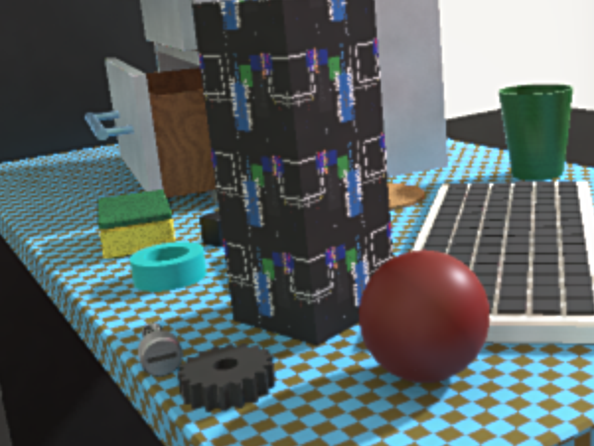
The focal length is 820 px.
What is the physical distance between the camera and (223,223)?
0.50m

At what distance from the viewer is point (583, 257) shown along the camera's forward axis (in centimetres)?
51.6

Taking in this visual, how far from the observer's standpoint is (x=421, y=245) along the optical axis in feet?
1.91

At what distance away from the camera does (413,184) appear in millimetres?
804

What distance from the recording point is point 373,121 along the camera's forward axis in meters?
0.48

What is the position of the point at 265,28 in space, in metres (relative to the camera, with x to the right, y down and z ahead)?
(-0.017, -0.102, 0.434)

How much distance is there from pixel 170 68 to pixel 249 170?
573mm

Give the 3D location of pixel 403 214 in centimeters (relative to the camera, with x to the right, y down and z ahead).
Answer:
(9.2, -0.8, 71.0)

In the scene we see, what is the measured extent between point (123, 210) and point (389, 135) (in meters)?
0.28

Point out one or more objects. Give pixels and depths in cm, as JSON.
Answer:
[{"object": "ball", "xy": [423, 316], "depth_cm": 38.4}, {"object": "keyboard", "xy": [527, 257], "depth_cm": 52.7}, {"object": "bolt", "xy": [158, 350], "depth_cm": 45.6}]

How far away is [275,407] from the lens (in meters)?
0.41

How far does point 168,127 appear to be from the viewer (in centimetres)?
78.2

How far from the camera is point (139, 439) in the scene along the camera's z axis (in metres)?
1.30
